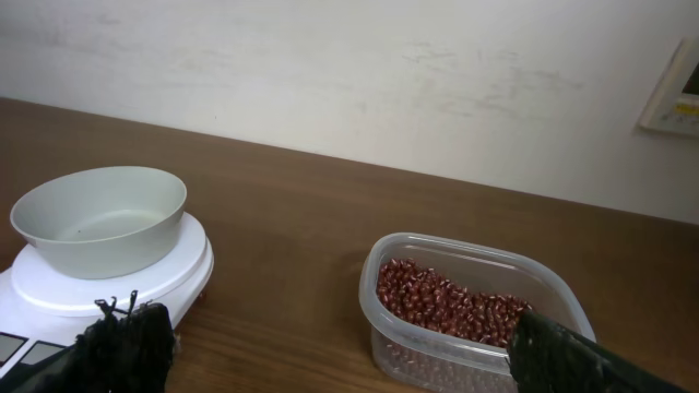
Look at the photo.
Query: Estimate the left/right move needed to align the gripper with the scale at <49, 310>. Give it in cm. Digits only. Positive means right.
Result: -21.2
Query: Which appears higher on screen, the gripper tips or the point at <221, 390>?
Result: the gripper tips
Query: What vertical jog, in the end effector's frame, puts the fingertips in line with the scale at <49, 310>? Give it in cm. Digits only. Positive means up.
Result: -10.7
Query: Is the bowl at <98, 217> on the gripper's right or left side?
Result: left
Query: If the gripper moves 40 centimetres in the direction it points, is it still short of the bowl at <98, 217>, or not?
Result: no
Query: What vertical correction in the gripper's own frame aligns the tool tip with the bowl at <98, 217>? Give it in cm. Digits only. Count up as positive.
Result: -8.5
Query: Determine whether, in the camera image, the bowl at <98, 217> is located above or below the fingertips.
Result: above
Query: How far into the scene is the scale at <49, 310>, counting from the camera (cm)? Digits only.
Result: 25.0
